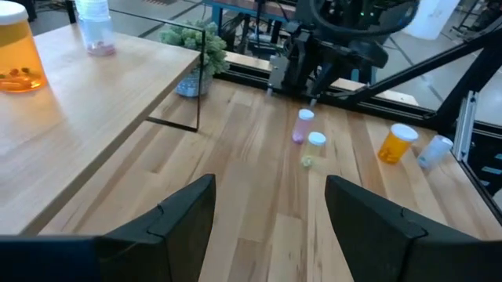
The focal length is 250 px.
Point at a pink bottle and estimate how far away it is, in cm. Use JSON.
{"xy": [306, 114], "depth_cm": 44.7}
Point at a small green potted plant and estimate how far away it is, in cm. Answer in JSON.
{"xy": [178, 36], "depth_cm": 46.3}
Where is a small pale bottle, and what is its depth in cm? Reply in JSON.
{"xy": [316, 143], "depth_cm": 39.3}
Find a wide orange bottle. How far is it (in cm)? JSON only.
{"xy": [21, 70], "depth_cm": 22.3}
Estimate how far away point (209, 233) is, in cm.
9.3
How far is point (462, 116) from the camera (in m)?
0.535
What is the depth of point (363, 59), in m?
0.425
